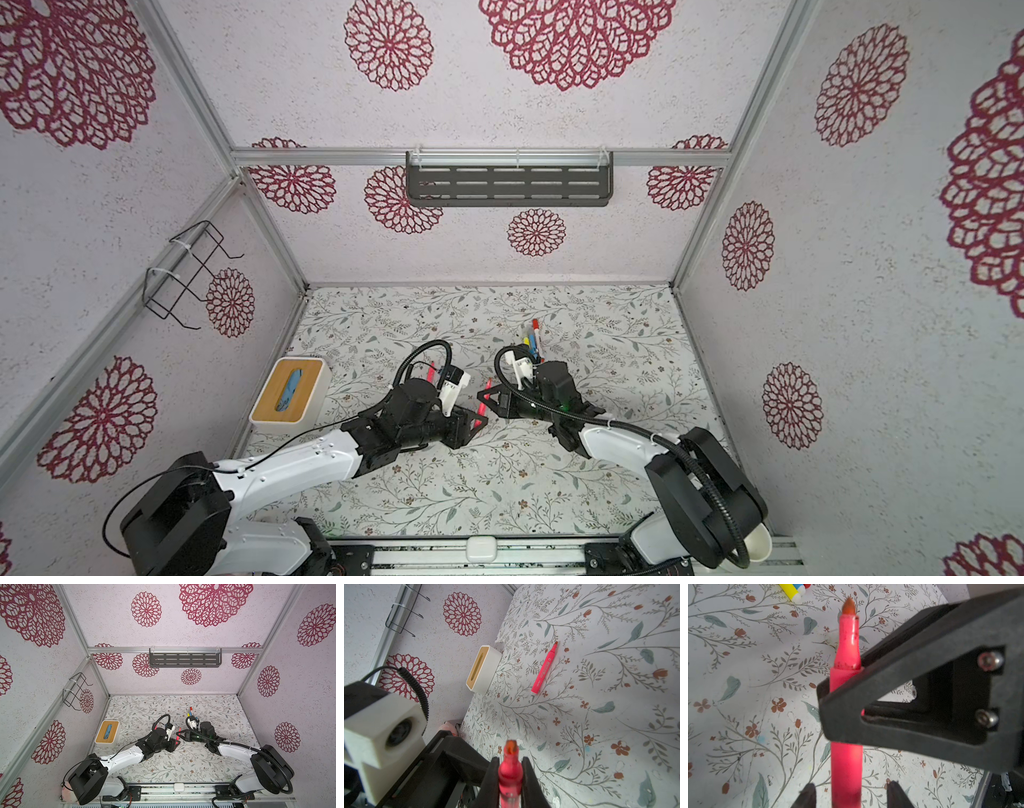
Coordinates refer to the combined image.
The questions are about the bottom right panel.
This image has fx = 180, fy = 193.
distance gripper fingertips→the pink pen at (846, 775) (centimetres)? 1.6 cm
